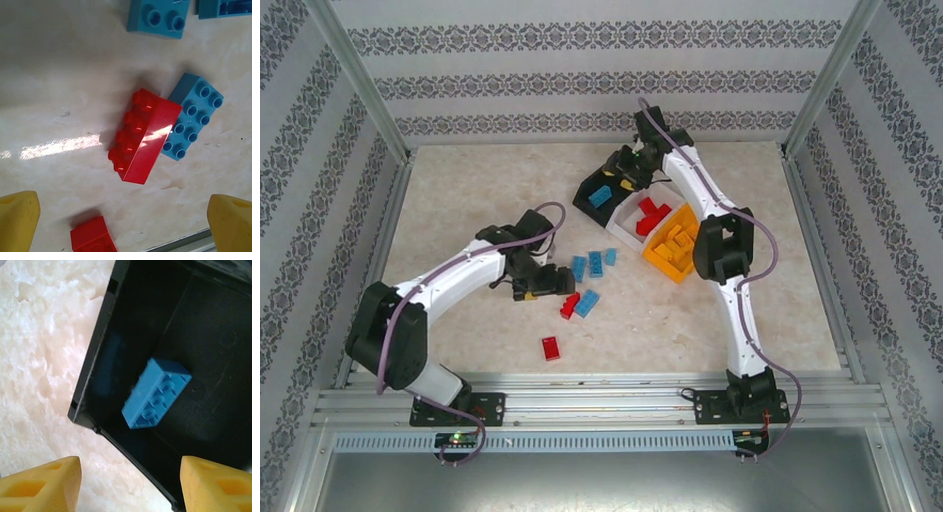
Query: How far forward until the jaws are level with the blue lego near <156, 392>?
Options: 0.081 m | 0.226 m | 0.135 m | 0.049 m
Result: 0.081 m
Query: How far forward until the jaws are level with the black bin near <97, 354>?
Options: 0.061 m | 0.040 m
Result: 0.061 m
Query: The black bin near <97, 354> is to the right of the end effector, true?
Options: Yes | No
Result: No
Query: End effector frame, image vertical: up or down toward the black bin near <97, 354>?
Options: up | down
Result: up
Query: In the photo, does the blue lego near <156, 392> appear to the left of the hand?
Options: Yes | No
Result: No
